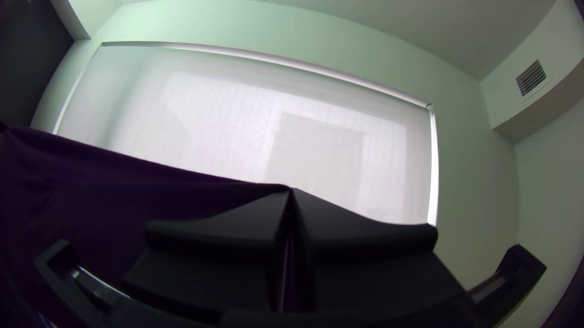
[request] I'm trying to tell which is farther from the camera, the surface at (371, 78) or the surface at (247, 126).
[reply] The surface at (371, 78)
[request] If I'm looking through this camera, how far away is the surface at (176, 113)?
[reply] 26.6 inches
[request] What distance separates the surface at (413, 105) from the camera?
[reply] 32.1 inches
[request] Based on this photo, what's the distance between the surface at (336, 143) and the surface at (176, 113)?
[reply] 23.1 inches
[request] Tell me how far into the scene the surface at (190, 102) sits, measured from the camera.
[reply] 27.3 inches
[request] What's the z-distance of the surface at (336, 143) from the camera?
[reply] 27.9 inches
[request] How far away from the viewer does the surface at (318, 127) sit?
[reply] 28.3 inches
